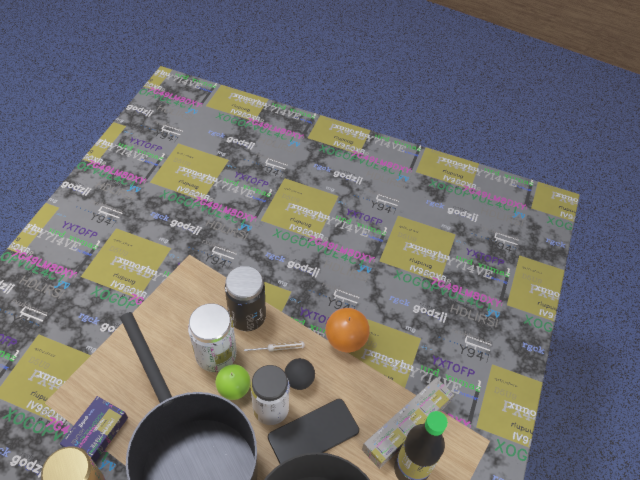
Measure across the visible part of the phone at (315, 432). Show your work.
True size ~ 15.1 cm
Edges: (274, 453), (351, 415)
Size in pixels = sqrt((351 - 274)**2 + (453 - 415)**2) = 86 px
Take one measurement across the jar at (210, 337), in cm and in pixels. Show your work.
True size ~ 7.5 cm
Edges: (191, 340), (234, 334)
Size in pixels = sqrt((234 - 191)**2 + (340 - 334)**2) = 43 px
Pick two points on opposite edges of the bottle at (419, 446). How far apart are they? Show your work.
True size ~ 5.7 cm
Edges: (405, 439), (440, 456)
Size in pixels = sqrt((440 - 405)**2 + (456 - 439)**2) = 39 px
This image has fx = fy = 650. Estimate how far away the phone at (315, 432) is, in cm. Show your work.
Depth = focal length * true size / size in pixels = 650 * 15.1 / 86 = 114.1 cm
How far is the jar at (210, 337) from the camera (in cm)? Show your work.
Depth = focal length * true size / size in pixels = 650 * 7.5 / 43 = 113.4 cm
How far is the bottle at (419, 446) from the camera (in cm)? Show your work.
Depth = focal length * true size / size in pixels = 650 * 5.7 / 39 = 95.0 cm
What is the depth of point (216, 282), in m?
1.32
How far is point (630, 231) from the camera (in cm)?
239.6
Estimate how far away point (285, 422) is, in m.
1.15
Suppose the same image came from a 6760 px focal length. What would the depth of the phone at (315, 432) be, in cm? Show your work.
Depth = focal length * true size / size in pixels = 6760 * 15.1 / 86 = 1186.9 cm
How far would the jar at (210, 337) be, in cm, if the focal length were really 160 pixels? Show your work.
Depth = focal length * true size / size in pixels = 160 * 7.5 / 43 = 27.9 cm
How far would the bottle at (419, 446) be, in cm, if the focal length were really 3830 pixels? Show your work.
Depth = focal length * true size / size in pixels = 3830 * 5.7 / 39 = 559.8 cm
